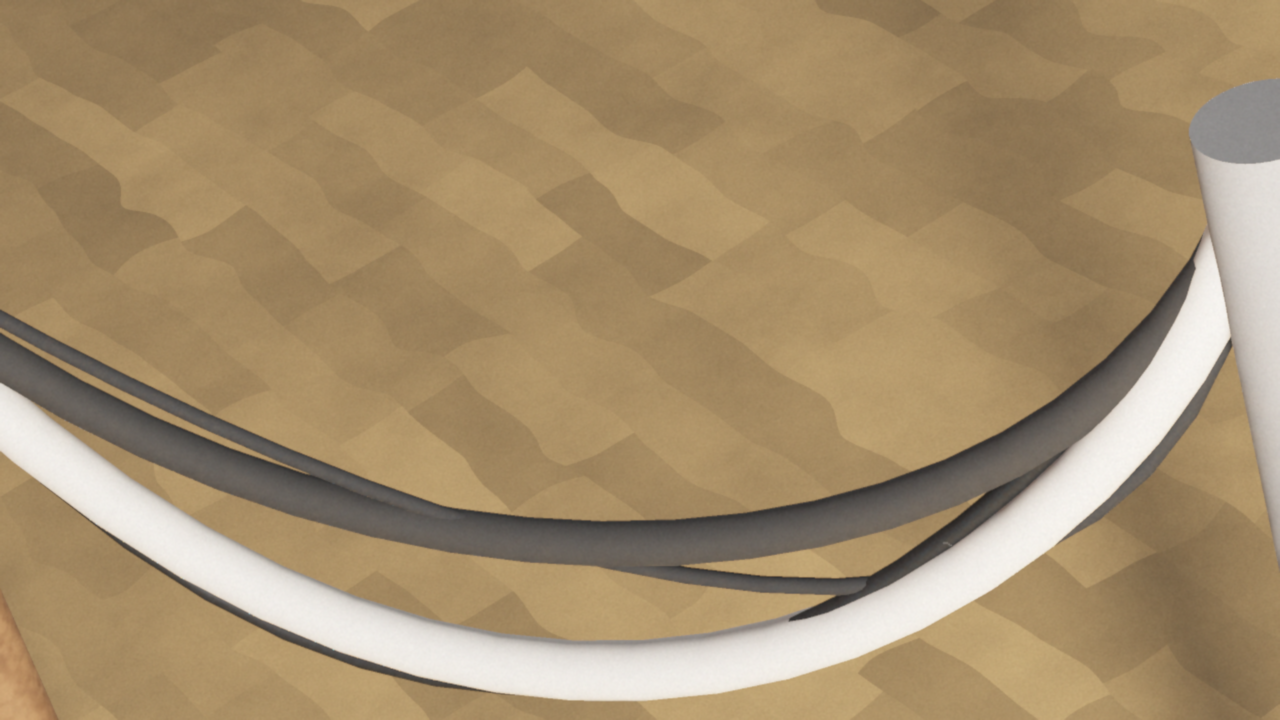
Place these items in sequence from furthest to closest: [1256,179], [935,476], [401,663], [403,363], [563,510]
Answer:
1. [403,363]
2. [563,510]
3. [401,663]
4. [935,476]
5. [1256,179]

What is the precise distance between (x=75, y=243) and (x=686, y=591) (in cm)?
35.7

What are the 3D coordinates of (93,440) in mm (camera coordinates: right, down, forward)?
(-187, 27, 1375)

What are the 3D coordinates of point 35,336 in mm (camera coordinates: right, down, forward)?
(-122, -5, 813)

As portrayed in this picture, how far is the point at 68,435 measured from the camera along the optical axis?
32.82 inches

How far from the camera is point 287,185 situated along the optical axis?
147.8cm

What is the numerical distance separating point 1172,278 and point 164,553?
21.15 inches

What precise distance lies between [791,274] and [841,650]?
577 millimetres

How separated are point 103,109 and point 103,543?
284 mm

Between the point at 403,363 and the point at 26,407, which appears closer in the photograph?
the point at 26,407

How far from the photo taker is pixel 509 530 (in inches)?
31.38

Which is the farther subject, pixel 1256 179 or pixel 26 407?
pixel 26 407

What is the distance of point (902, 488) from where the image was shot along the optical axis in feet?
2.464

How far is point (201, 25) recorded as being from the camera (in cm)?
159.3

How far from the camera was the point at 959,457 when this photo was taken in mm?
743

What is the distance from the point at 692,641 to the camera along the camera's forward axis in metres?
0.801

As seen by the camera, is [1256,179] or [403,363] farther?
[403,363]

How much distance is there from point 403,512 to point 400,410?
1.768ft

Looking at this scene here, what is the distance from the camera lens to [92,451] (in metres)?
0.835

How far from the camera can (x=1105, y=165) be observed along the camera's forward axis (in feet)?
4.444

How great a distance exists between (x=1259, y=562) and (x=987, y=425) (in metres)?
0.118

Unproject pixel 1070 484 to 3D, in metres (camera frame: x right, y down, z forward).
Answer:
(0.078, 0.023, 0.731)

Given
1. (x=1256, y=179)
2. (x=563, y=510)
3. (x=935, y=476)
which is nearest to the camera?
(x=1256, y=179)
